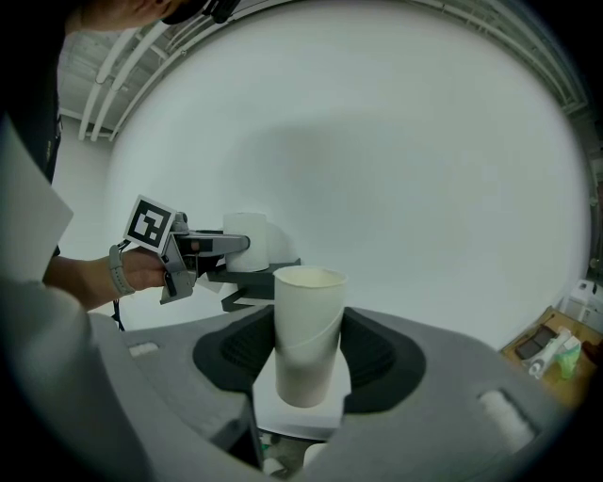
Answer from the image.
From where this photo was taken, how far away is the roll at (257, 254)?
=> 238 millimeters.
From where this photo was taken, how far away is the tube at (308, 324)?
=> 82 millimeters.
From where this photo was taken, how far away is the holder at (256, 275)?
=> 212 millimeters.
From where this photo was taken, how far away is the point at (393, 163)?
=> 234 millimeters.
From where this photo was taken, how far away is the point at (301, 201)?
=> 279 millimeters.
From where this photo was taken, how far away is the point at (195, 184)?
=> 343 millimeters.
